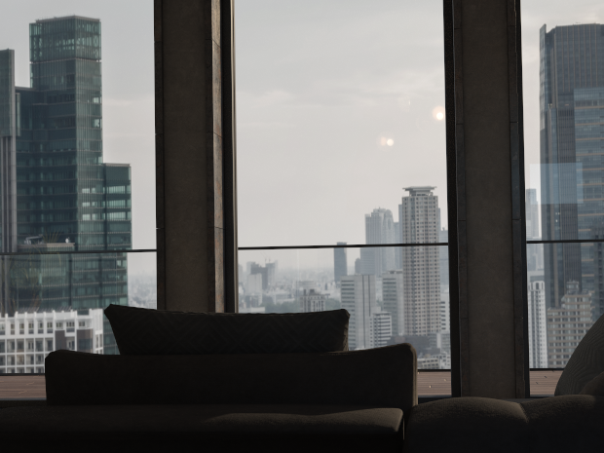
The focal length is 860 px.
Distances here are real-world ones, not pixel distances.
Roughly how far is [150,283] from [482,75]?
2572 millimetres

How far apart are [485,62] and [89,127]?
8.83 feet

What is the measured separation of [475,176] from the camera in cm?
528

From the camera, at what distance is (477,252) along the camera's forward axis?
525 centimetres

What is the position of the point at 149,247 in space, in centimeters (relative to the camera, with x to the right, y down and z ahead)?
(-102, 15, 588)

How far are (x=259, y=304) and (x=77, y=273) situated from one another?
4.17 ft

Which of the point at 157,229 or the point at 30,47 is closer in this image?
the point at 157,229

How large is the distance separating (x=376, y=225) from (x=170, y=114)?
1.50 meters

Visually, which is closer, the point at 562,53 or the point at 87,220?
the point at 562,53

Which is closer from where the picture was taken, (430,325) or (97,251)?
(430,325)

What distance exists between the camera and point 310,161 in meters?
5.73

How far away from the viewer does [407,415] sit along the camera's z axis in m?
1.70

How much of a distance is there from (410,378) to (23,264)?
4785mm

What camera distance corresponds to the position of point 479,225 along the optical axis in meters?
5.26

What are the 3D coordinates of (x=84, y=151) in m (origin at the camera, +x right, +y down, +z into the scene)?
(-1.47, -0.51, 6.00)

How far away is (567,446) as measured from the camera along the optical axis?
1.41 meters

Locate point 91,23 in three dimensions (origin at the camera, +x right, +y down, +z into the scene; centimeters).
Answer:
(-143, -138, 605)

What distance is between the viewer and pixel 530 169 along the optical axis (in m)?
5.50

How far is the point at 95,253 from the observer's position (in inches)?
234

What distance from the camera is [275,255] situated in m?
5.73

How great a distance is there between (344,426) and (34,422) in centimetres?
57
